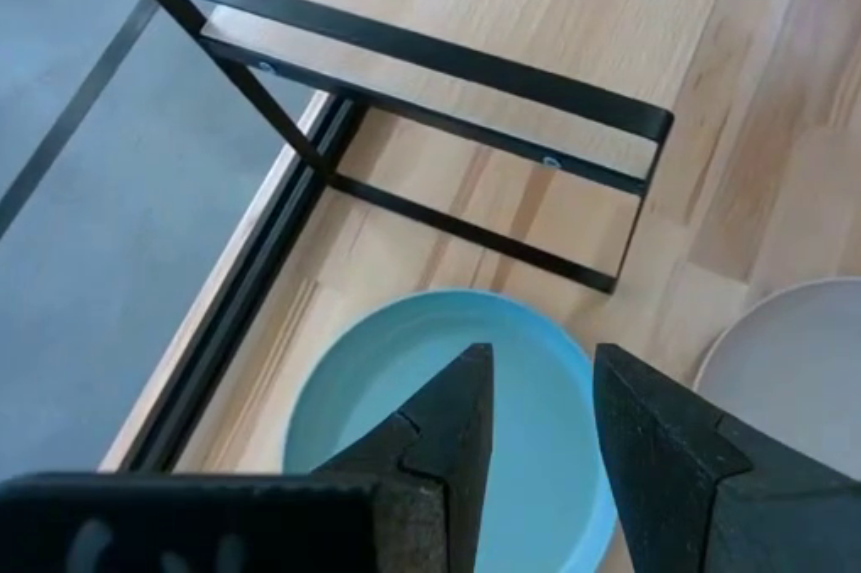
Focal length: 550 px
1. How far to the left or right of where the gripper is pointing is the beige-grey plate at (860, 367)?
Looks like 190mm to the right.
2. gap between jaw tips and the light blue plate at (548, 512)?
Around 217mm, I'd say.
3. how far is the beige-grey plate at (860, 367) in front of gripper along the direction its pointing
Approx. 171mm.
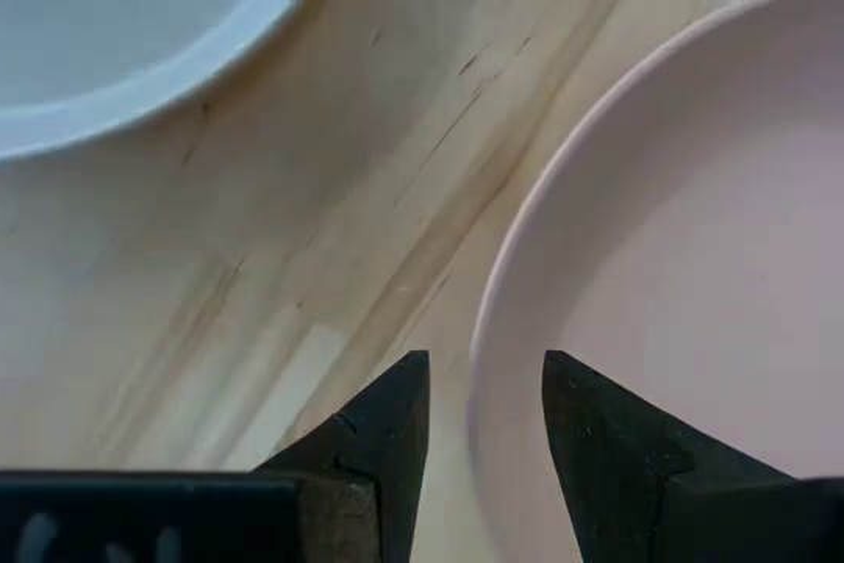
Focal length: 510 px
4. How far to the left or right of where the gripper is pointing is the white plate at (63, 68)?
Looks like 93mm to the left.
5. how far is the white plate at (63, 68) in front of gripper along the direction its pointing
Approx. 20mm.
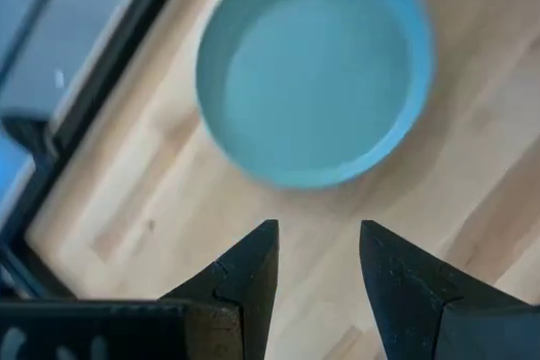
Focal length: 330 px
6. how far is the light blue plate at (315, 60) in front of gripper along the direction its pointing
Approx. 193mm.
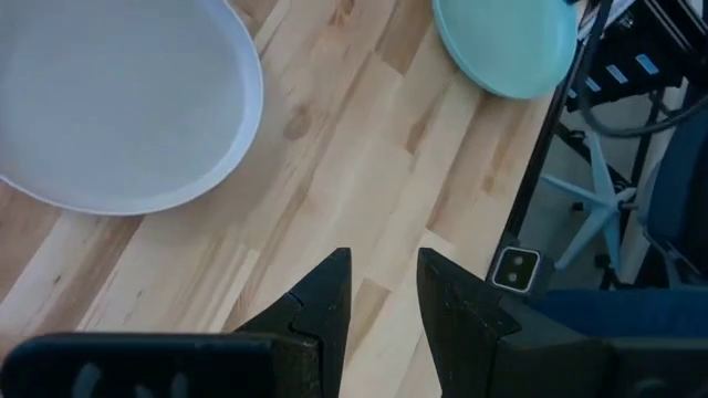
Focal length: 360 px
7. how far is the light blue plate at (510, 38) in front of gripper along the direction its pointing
Approx. 351mm.
